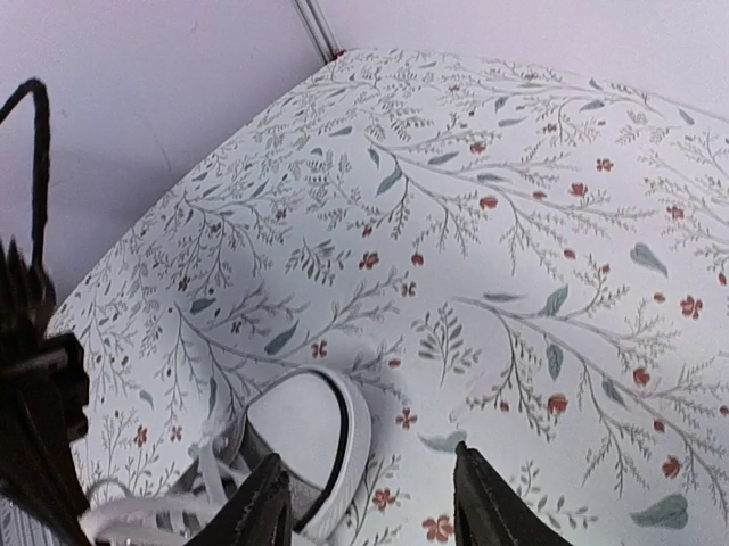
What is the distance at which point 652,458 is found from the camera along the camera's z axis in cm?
14.8

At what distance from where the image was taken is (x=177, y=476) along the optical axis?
0.793 feet

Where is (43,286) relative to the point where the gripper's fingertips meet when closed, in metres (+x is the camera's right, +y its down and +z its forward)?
(-0.105, -0.047, 0.001)

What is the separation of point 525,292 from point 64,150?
638 mm

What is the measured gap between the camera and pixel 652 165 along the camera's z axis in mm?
253

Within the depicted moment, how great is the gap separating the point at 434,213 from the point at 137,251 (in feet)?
1.297

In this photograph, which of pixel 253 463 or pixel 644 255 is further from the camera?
pixel 644 255

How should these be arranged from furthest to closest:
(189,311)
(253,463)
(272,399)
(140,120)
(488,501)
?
(140,120), (189,311), (272,399), (253,463), (488,501)

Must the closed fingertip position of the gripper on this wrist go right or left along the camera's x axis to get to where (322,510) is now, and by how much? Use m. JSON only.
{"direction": "left", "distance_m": 0.024}

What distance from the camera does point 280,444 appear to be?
0.615ft

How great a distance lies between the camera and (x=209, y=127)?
1.973 feet

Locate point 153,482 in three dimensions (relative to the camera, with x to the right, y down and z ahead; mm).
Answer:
(-169, 169, 245)

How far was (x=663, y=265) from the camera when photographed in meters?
0.206

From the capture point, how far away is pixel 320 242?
0.335 meters

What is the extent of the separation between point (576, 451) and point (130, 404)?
35.8 cm

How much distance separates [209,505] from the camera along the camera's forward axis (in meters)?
0.163

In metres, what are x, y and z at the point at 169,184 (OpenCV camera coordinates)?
(-0.339, -0.148, 0.600)

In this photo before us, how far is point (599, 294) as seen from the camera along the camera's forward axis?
0.705ft

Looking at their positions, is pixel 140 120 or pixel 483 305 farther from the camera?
pixel 140 120

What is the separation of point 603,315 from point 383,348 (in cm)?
14.3

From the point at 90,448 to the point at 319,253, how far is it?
302mm

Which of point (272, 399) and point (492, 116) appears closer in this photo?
point (272, 399)

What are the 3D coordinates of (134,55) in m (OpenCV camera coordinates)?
(-0.355, -0.331, 0.459)

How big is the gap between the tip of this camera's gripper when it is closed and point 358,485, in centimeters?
11.8

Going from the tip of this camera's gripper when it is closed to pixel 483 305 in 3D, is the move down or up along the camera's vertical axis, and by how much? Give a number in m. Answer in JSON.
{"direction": "up", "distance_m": 0.030}

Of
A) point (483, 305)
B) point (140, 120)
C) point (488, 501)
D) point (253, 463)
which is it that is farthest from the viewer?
point (140, 120)

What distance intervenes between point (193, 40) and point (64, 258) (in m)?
0.420
